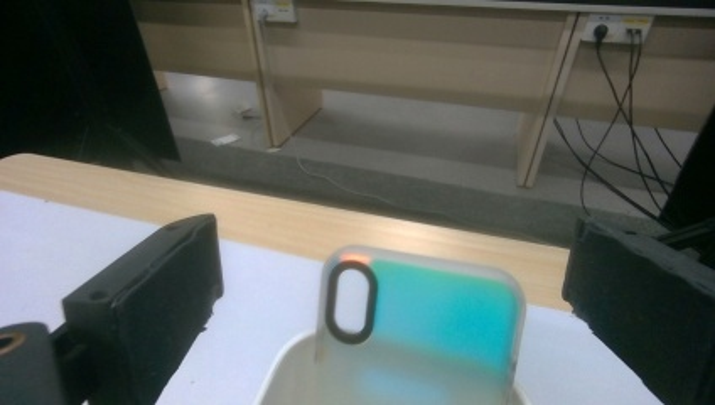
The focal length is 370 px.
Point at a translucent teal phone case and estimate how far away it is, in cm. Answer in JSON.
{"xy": [420, 348], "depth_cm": 14.0}
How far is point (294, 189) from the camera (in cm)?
155.8
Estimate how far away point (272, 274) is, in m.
0.31
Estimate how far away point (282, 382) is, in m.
0.14
